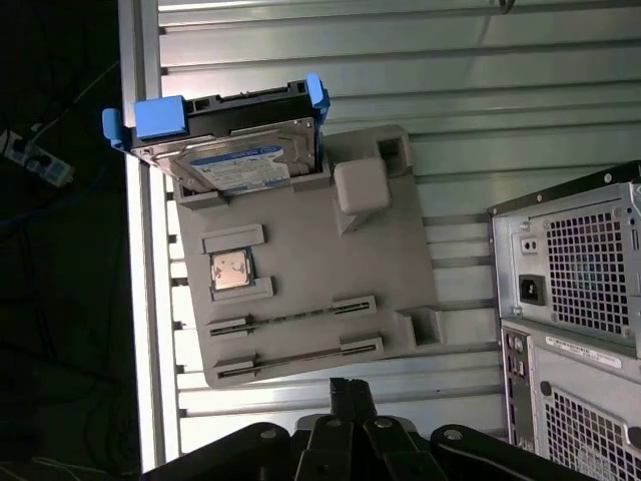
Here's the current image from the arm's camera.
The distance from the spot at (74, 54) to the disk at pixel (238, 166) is 50.0 inches.
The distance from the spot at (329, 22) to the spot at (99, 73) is 43.8 inches.
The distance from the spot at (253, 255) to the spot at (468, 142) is 8.9 inches.
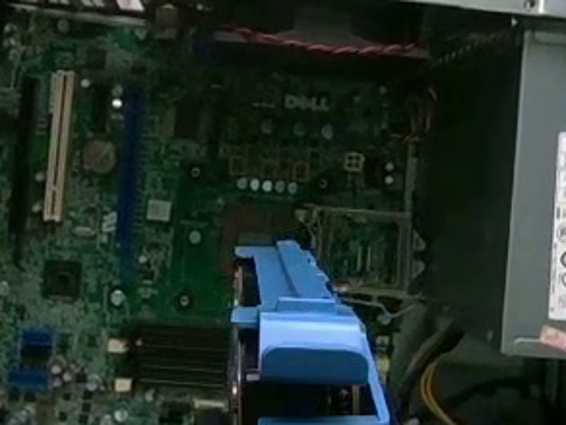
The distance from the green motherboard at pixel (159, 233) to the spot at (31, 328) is 3.6 inches.
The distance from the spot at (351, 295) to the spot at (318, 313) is 12.6 inches.
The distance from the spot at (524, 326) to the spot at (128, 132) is 9.5 inches.
